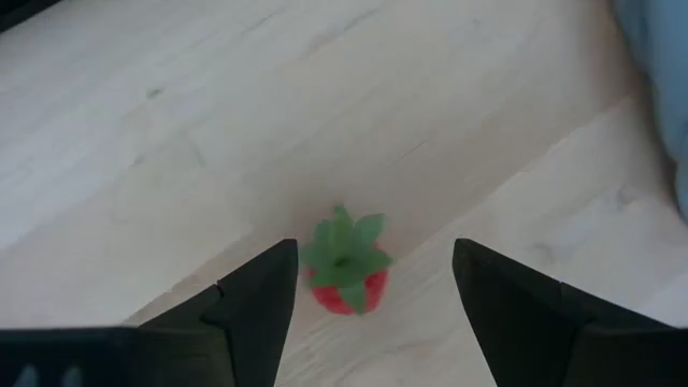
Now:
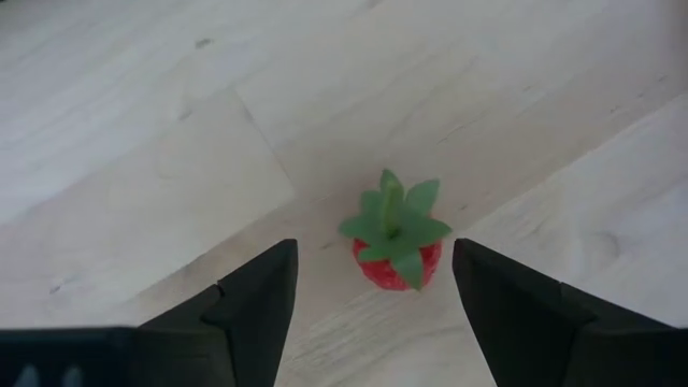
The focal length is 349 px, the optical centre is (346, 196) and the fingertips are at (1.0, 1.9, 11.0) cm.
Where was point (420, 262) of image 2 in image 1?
[363, 290]
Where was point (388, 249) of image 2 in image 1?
[336, 277]
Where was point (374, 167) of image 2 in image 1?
[324, 198]
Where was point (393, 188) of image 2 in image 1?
[341, 221]
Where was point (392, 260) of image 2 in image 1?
[339, 287]
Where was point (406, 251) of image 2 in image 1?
[353, 279]
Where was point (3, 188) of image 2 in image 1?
out of view
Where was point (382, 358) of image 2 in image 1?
[344, 378]
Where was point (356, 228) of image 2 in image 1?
[309, 256]
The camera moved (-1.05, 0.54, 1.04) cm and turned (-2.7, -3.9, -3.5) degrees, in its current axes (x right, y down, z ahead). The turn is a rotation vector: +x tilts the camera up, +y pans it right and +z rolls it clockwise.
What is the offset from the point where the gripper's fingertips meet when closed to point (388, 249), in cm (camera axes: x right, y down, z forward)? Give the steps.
In image 1: (336, 277)
Lens distortion: small
With the camera's turn undone = (336, 277) rotated by (2.7, 3.9, 3.5) degrees = (355, 260)
Parallax in x = 355 − 388 = -33 px
Pixels from centre = 355 − 346 = 9 px
Depth = (focal length × move right − pixels from centre × move ahead) / parallax = (349 × (-1.05) − 9 × 1.04) / (-33) = (-366.45 − 9.36) / (-33) = -375.81 / (-33) = 11.4 cm
Right of the camera = (x − centre x) × depth / focal length = (388 − 346) × 11.4 / 349 = 1.4 cm
Down from the camera = (y − centre y) × depth / focal length = (249 − 196) × 11.4 / 349 = 1.7 cm
From the fingertips = (right, down, depth) − fingertips = (1.4, 1.7, 11.4) − (1.0, 1.9, 11.0) = (0.4, -0.2, 0.4) cm
If I closed now, would that point be between the fingertips? yes
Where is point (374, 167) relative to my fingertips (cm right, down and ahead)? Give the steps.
In image 1: (324, 198)
Lens distortion: small
With the camera's turn undone = (324, 198) rotated by (2.7, 3.9, 3.5) degrees = (348, 181)
Parallax in x = 348 − 374 = -26 px
Pixels from centre = 348 − 346 = 2 px
Depth = (focal length × move right − pixels from centre × move ahead) / parallax = (349 × (-1.05) − 2 × 1.04) / (-26) = (-366.45 − 2.08) / (-26) = -368.53 / (-26) = 14.2 cm
Right of the camera = (x − centre x) × depth / focal length = (374 − 346) × 14.2 / 349 = 1.1 cm
Down from the camera = (y − centre y) × depth / focal length = (167 − 196) × 14.2 / 349 = -1.2 cm
From the fingertips = (right, down, depth) − fingertips = (1.1, -1.2, 14.2) − (1.0, 1.9, 11.0) = (0.1, -3.1, 3.2) cm
If I closed now, would that point be between the fingertips? no
